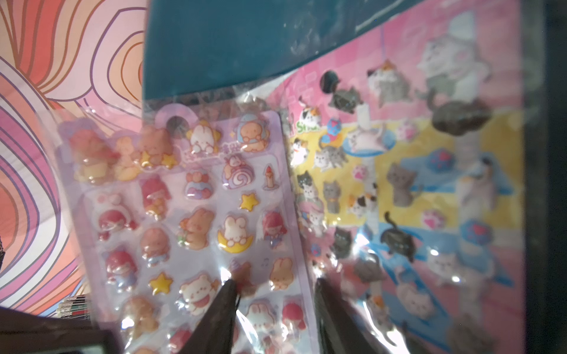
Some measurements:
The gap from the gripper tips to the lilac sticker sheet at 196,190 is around 0.060 m.
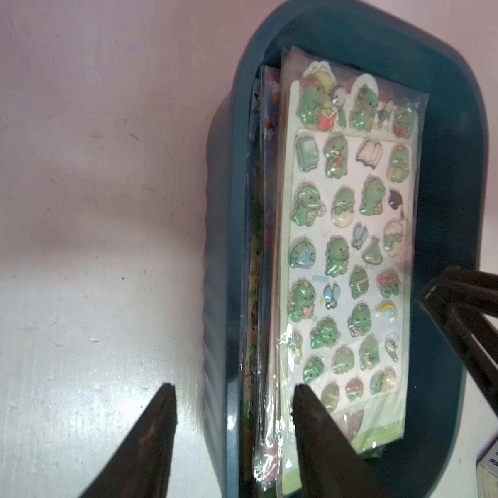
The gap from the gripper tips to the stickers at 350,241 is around 0.106 m.
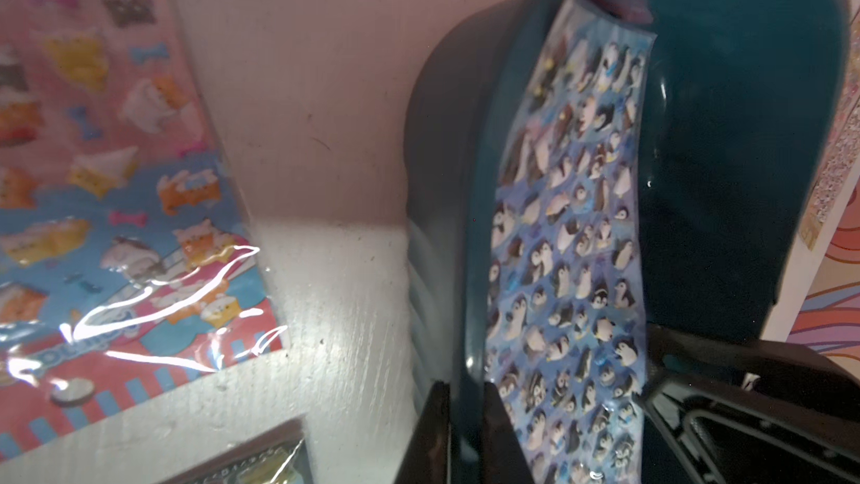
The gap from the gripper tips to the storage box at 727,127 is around 0.145 m.
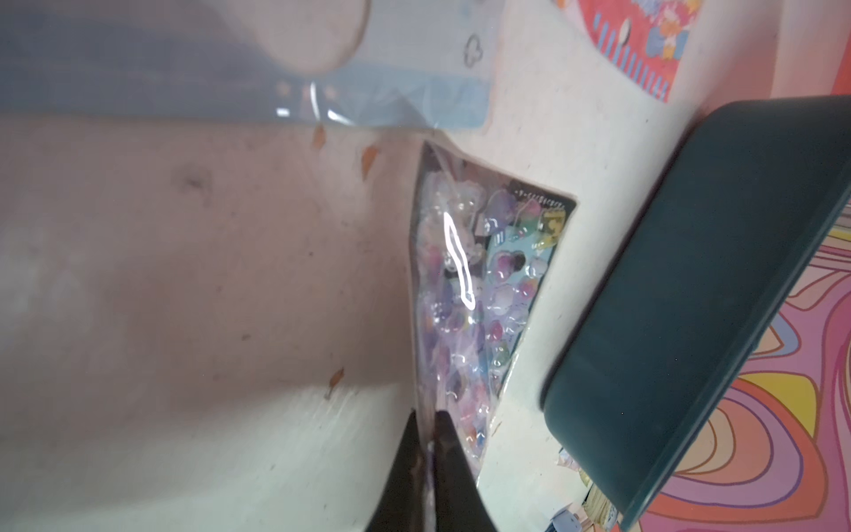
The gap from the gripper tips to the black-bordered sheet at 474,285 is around 0.047 m.
